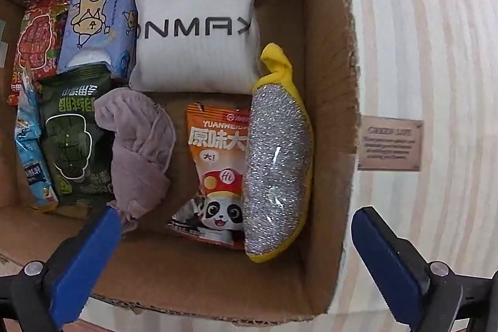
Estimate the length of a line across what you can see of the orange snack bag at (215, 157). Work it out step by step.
Physical size ~ 9.6 cm
Endpoints: (205, 241), (222, 108)
Apparent size = sqrt((222 - 205)**2 + (241 - 108)**2) = 134 px
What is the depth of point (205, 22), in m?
0.17
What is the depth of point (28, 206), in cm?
23.2
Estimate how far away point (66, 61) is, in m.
0.20
